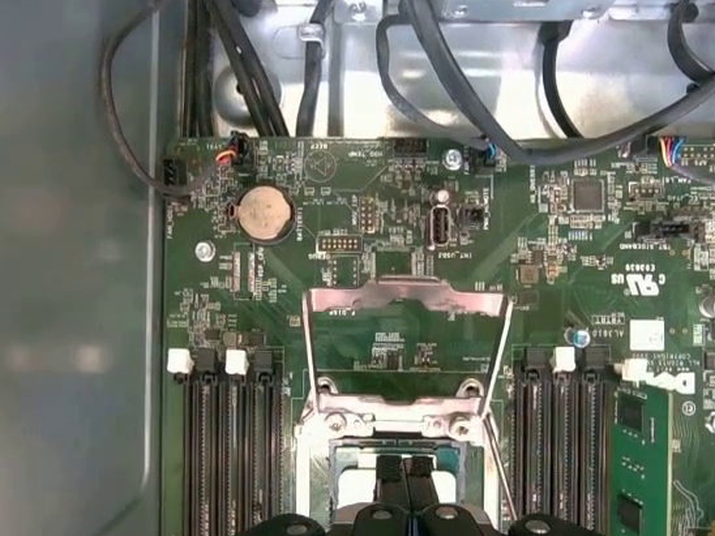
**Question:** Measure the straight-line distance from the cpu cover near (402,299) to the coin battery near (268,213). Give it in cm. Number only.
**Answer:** 5.9

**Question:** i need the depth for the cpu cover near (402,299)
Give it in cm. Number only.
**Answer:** 18.9

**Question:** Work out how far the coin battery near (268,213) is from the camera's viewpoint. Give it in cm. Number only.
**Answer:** 19.4

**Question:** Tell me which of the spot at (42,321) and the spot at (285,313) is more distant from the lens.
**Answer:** spot at (285,313)

